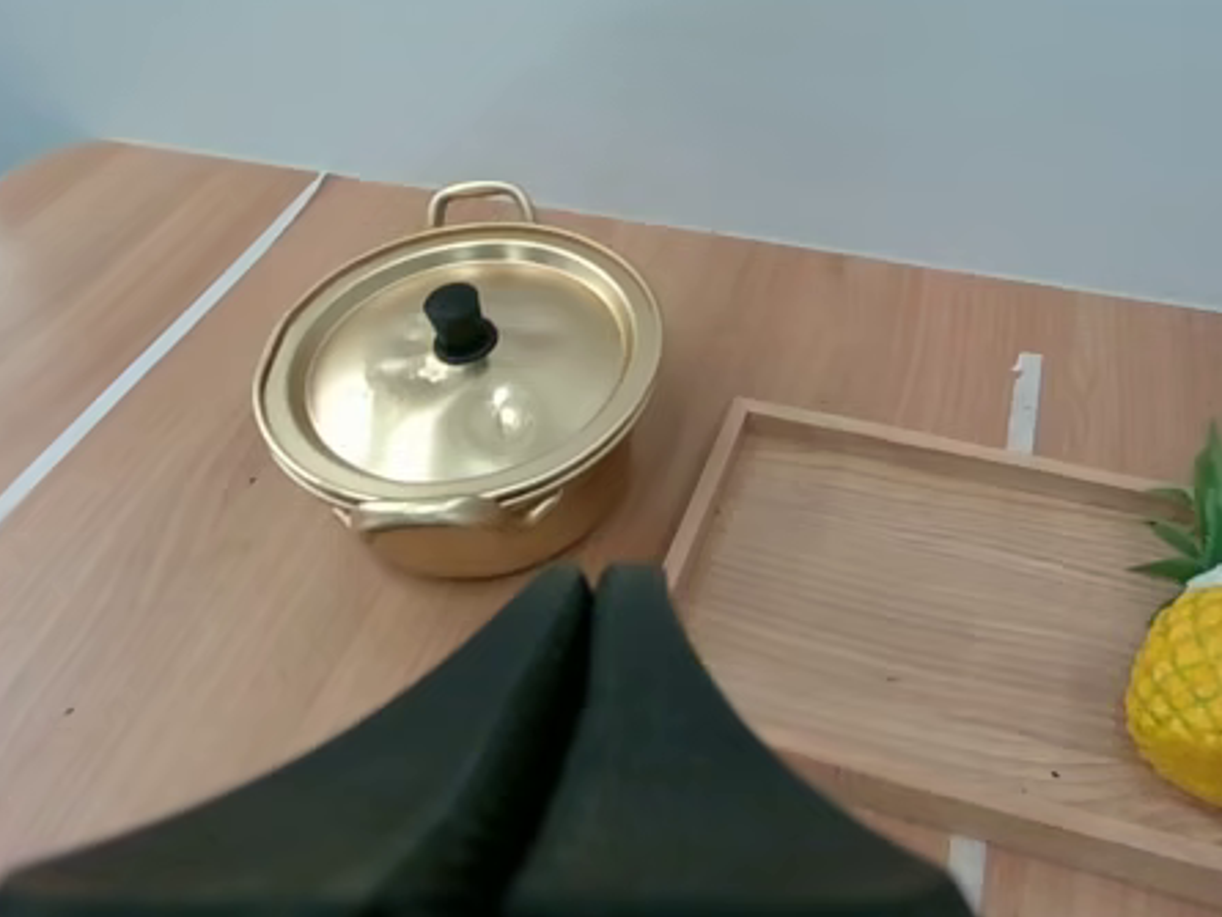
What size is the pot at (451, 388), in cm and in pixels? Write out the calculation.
Physical size: about 16.5 cm
Opposite edges: (351, 263), (602, 514)
Apparent size = sqrt((602 - 351)^2 + (514 - 263)^2) = 355 px
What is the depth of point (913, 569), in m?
0.44
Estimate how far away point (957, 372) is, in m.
0.53
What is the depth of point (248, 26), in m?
0.64
